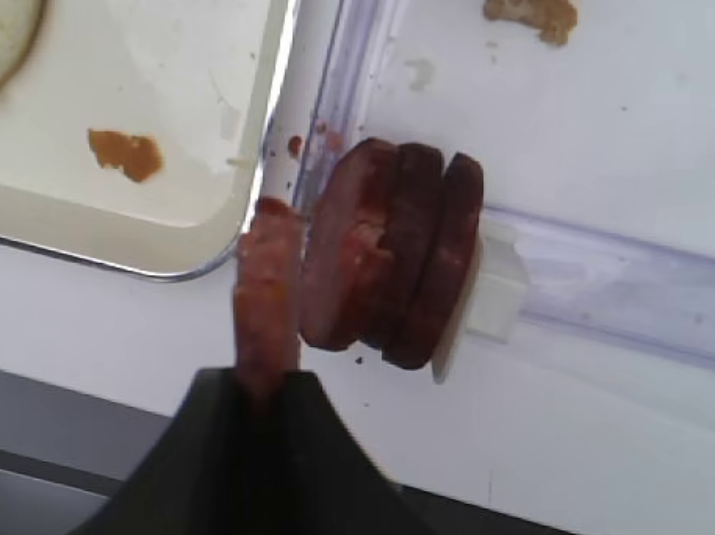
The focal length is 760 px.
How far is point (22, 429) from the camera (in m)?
0.519
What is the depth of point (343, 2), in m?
0.228
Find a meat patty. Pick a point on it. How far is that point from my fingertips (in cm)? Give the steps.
Where the fingertips would meet: pixel (258, 431), depth ≈ 11.9 cm
Meat patty: pixel (445, 274), depth ≈ 18.7 cm
Ahead = object depth - fingertip depth = 18.7 - 11.9 = 6.8 cm
Right of the fingertips ≈ 4.6 cm
Down from the fingertips ≈ -2.0 cm
Distance = √(ahead² + right² + down²) = √(6.8² + 4.6² + (-2.0)²) = 8.4 cm
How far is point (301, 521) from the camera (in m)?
0.079
